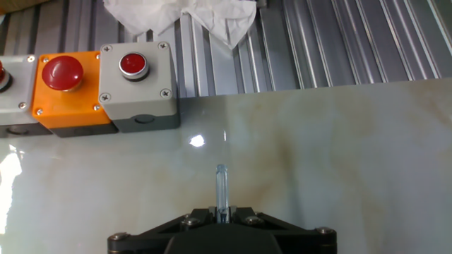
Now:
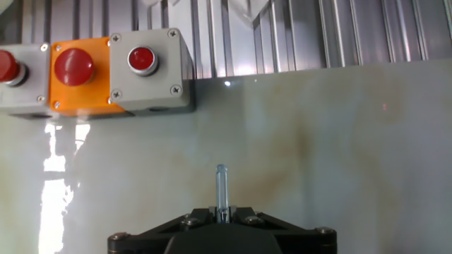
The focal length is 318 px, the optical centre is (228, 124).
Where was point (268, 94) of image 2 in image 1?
[250, 112]
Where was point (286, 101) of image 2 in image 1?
[267, 118]
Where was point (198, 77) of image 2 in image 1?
[182, 96]
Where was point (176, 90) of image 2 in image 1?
[165, 94]
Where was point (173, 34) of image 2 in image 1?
[163, 46]
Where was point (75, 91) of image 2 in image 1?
[60, 98]
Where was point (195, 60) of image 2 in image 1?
[178, 84]
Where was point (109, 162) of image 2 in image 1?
[87, 181]
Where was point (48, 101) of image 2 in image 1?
[30, 108]
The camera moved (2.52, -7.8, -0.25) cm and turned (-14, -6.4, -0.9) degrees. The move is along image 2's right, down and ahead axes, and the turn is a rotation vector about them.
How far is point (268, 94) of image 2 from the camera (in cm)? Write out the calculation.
Same point in image 1: (250, 112)
Lens distortion: small
Corrected for the turn = (250, 112) rotated by (14, 6.4, 0.9) degrees = (289, 32)
Disparity in y = 32 - 94 = -62 px
Pixels from centre = 32 - 124 = -92 px
Depth = (focal length × move down - pixels from centre × move ahead) / disparity = (318 × (-7.8) - (-92) × (-0.25)) / (-62) = (-2480.4 - 23) / (-62) = -2503.4 / (-62) = 40.4 cm
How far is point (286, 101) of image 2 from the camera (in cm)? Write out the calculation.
Same point in image 1: (267, 118)
Lens distortion: small
Corrected for the turn = (267, 118) rotated by (14, 6.4, 0.9) degrees = (307, 38)
Disparity in y = 38 - 101 = -63 px
Pixels from centre = 38 - 124 = -86 px
Depth = (focal length × move down - pixels from centre × move ahead) / disparity = (318 × (-7.8) - (-86) × (-0.25)) / (-63) = (-2480.4 - 21.5) / (-63) = -2501.9 / (-63) = 39.7 cm
